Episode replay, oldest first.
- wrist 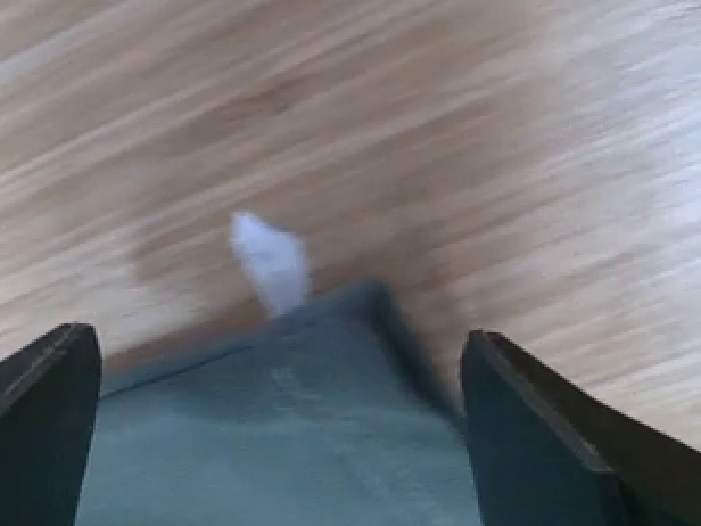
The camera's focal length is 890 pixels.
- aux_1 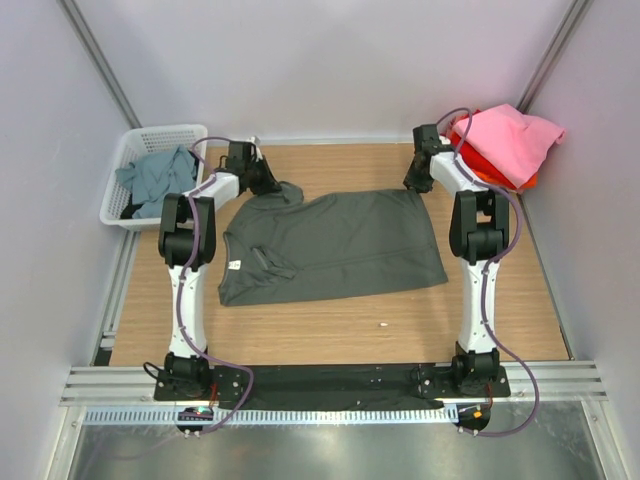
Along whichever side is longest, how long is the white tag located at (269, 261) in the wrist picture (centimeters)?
1.9 cm
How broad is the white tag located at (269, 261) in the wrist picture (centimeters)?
1.2 cm
